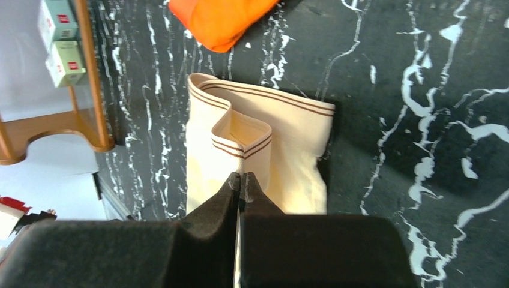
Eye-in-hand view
(1) The beige fabric located at (259, 128) or the cloth located at (218, 20): which one is nearer the fingertips?
Solution: The answer is the beige fabric.
